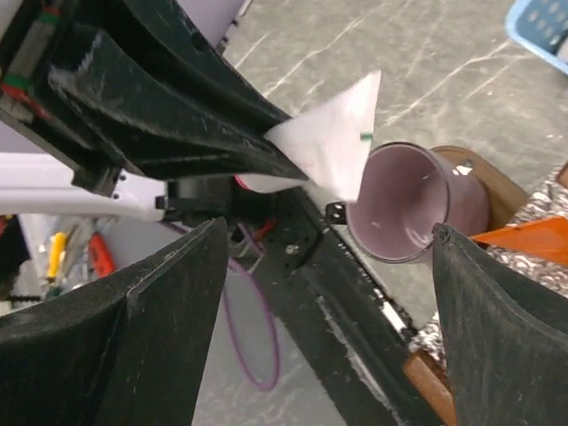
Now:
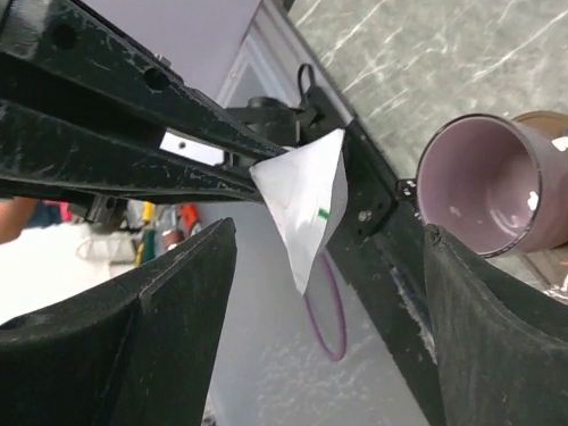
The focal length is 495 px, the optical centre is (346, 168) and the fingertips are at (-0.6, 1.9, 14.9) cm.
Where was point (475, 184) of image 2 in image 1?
[393, 205]
